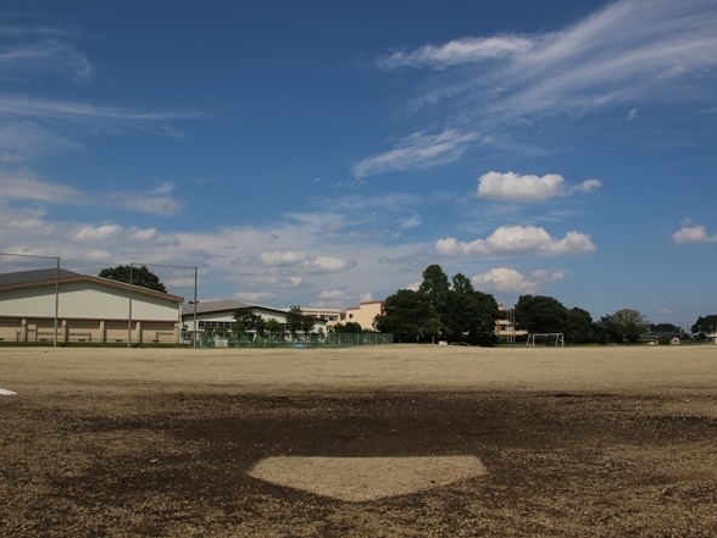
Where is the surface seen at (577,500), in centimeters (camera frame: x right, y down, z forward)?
(196, 207, 564)

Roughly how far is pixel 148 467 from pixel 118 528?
6.74ft

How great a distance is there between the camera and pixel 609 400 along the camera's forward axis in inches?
526

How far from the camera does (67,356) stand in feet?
114

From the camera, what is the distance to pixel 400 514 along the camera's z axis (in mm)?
5373

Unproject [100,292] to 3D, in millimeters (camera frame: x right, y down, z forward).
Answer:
(-32371, 2925, 80201)

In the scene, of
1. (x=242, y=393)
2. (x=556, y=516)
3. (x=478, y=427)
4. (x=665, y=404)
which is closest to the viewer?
(x=556, y=516)

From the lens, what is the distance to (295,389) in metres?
16.1

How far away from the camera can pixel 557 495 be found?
229 inches

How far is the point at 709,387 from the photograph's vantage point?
16.7m

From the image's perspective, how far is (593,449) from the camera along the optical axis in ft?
26.1

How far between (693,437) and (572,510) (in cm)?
445

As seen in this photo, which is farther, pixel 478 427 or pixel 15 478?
pixel 478 427

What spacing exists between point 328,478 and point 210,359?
29617 mm

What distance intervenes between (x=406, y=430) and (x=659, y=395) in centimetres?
775

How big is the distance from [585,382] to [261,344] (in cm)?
5374

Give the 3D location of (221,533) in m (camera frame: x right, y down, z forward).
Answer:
(-1.06, 2.04, 4.91)

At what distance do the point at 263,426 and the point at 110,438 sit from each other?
2269 mm

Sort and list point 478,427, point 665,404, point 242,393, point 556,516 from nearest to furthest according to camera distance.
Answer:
point 556,516 < point 478,427 < point 665,404 < point 242,393

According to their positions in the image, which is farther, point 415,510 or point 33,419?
point 33,419

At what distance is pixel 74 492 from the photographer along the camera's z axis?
604cm

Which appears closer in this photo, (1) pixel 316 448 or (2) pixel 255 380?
(1) pixel 316 448

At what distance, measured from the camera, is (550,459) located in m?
7.37
